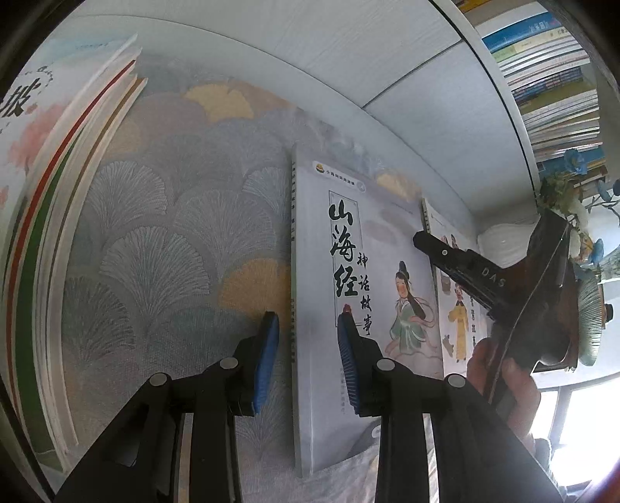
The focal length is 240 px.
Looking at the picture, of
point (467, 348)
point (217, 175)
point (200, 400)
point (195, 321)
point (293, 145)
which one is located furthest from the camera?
point (467, 348)

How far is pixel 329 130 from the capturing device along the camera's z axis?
206mm

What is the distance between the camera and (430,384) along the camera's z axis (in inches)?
2.67

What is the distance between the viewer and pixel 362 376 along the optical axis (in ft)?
0.245

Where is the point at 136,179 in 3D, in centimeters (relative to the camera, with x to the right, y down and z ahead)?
(-9.6, -4.4, 10.2)

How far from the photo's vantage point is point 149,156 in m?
0.108

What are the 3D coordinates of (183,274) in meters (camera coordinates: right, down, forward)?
(-0.063, 0.008, 0.110)

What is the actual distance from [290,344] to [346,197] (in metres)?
0.124

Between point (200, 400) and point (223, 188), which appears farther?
point (223, 188)

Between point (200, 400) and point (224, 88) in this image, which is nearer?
point (200, 400)

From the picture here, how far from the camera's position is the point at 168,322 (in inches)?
3.90

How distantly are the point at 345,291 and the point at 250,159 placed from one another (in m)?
0.113

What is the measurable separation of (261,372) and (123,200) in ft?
0.365

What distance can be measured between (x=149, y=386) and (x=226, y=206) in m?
0.104

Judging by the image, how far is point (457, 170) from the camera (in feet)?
1.120

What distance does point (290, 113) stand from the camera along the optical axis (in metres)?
0.182

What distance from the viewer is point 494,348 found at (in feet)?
0.451

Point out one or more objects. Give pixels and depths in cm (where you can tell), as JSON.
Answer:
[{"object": "white book", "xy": [453, 321], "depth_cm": 25.9}, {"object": "packed bookshelf", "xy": [554, 96]}, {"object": "bright window", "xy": [581, 426]}, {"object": "thin grey book", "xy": [372, 239], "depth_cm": 19.7}, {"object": "fan-patterned cloth", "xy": [155, 251], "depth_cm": 10.3}]
